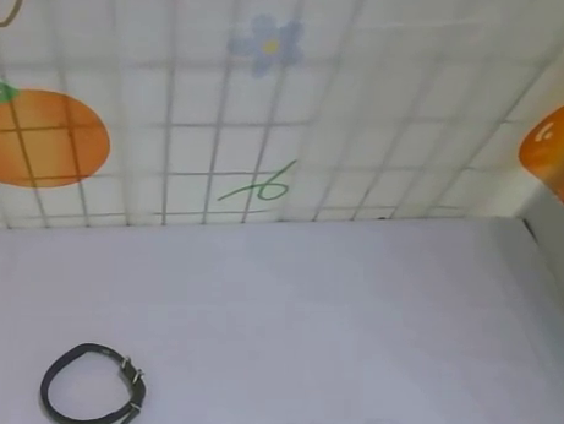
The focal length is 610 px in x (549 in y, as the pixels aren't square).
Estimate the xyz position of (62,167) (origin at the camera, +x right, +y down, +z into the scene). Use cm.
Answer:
(-24.7, -5.7, 66.5)

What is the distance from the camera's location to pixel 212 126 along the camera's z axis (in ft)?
2.132

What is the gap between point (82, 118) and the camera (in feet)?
1.993

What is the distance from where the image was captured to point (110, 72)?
566 mm

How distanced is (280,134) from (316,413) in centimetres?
33.2

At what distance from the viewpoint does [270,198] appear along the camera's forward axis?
768 millimetres

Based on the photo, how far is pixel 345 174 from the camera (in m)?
0.761

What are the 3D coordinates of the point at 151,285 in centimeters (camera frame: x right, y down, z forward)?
(-15.7, 9.7, 71.3)

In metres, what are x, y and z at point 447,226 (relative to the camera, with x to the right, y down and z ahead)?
(0.216, 0.023, 0.858)

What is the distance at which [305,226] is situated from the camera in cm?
83.1

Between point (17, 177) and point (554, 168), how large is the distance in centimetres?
62.4

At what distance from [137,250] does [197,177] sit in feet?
0.430

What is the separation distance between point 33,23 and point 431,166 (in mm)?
485

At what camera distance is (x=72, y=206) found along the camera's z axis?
0.730 meters

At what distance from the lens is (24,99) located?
0.568 m

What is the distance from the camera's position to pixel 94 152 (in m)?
0.656
